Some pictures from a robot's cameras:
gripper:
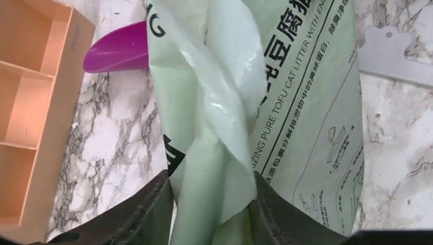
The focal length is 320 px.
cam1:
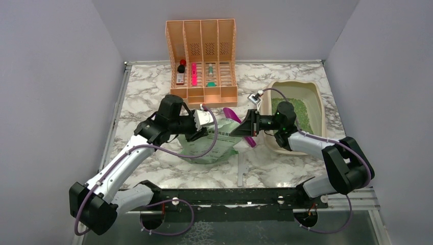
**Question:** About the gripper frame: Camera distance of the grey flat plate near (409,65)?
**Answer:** Around 30.9 cm.

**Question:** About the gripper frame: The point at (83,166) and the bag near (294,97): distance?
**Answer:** Around 29.6 cm.

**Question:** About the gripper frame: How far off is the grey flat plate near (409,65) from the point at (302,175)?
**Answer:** Around 21.5 cm.

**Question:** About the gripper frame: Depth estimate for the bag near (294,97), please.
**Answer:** Around 15.4 cm.

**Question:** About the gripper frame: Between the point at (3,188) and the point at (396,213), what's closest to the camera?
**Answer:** The point at (396,213).

